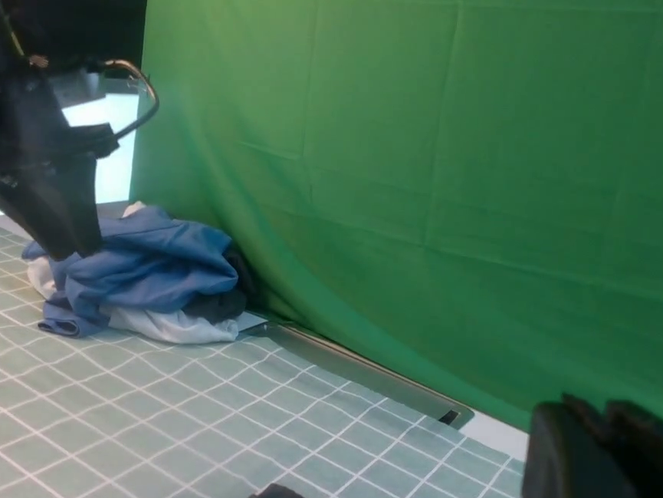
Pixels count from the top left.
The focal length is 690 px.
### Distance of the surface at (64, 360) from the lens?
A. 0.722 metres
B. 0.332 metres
A

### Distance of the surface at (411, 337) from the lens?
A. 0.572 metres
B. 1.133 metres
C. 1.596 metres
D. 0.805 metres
D

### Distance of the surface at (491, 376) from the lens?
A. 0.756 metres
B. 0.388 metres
A

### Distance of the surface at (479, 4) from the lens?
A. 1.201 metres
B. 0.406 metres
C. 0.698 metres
C

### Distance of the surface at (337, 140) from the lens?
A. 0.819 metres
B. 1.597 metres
A

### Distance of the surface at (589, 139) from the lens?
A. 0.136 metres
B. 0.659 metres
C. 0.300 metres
B

